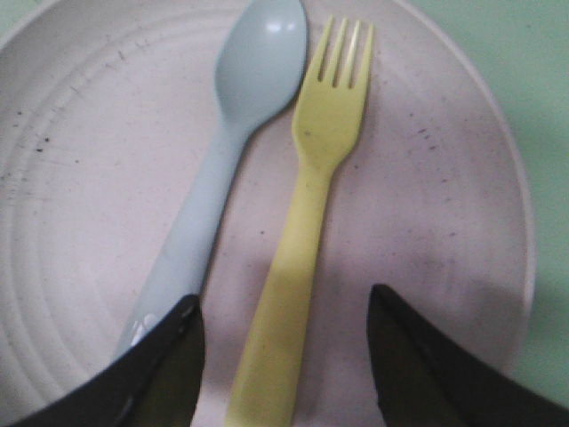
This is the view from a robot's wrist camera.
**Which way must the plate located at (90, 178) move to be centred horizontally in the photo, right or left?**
right

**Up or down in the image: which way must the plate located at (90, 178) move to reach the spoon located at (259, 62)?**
up

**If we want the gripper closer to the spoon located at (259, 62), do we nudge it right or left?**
left

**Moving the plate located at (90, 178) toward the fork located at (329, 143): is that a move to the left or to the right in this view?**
right

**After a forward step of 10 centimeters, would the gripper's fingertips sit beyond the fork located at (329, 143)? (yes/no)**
yes

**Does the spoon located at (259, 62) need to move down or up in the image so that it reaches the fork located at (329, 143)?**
down

